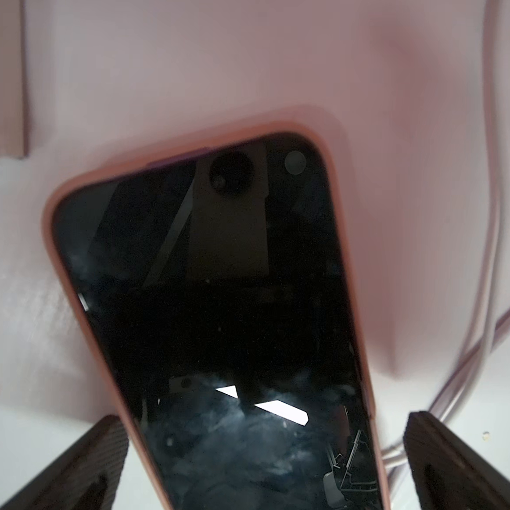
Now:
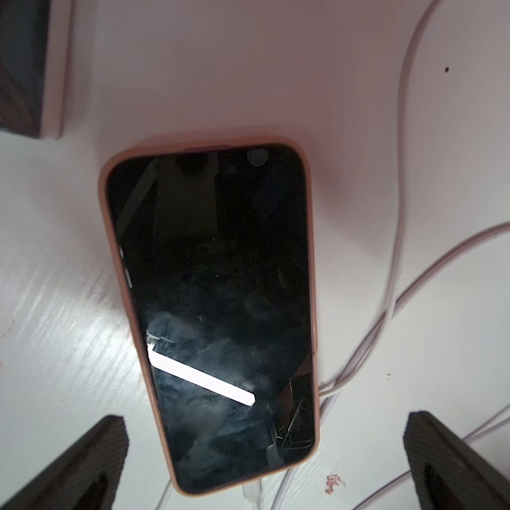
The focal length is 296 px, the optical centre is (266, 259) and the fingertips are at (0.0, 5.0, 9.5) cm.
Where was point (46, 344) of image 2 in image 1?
[38, 413]
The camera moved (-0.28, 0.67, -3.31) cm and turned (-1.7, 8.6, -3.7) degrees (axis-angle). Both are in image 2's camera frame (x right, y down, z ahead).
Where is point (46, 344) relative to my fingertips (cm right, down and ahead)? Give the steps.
Match in image 1: (38, 413)
Lens distortion: small
Without the rotation = (38, 413) rotated by (1.7, -8.6, 3.7) degrees = (-49, 405)
Disparity in x = -49 - 46 = -95 px
Pixels from centre = -49 - 266 = -315 px
Depth = (focal length * move right - pixels from centre * move ahead) / disparity = (296 * (-0.28) - (-315) * (-3.31)) / (-95) = (-82.88 - 1042.65) / (-95) = -1125.53 / (-95) = 11.8 cm
Right of the camera ~ -8.8 cm
Down from the camera ~ 3.2 cm
Offset = (right, down, depth) - fingertips = (-8.8, 3.2, 11.8) - (0.0, 5.0, 9.5) = (-8.8, -1.8, 2.3) cm
Between the fingers? no
